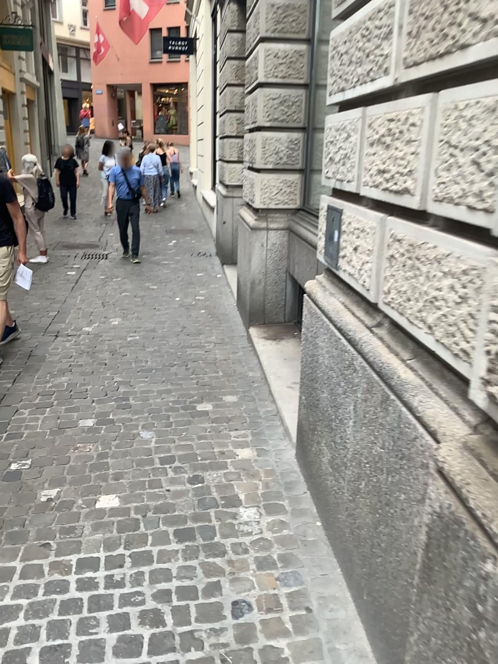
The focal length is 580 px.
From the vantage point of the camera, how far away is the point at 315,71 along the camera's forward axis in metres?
4.35

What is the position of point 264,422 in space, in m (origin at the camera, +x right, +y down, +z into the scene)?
(0.08, 0.51, 3.26)

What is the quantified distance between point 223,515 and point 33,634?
2.77 ft

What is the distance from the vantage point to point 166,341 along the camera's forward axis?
4602 mm

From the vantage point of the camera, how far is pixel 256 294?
16.1 feet

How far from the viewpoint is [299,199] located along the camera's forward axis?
4.81 meters

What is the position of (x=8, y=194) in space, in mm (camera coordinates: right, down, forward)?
(-1816, -1040, 4339)

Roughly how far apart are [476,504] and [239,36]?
4.65m

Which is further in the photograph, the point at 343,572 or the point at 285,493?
the point at 285,493

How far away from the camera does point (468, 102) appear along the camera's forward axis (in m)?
1.18

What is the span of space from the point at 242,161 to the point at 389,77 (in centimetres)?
329

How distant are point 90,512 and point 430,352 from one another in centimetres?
161

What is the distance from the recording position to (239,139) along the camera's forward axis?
490 centimetres

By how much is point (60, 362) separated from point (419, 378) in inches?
125

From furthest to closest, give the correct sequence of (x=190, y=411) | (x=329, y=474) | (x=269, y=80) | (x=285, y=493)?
(x=269, y=80)
(x=190, y=411)
(x=285, y=493)
(x=329, y=474)

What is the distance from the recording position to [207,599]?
77.1 inches

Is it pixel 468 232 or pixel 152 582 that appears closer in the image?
pixel 468 232

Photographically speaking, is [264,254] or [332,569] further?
[264,254]

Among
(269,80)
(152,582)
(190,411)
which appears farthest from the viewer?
(269,80)

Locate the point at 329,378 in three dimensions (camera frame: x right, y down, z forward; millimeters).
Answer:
(307, 180, 2222)

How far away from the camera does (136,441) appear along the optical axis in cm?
304

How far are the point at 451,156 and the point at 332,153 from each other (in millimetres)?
1076

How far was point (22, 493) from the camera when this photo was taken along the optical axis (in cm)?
256
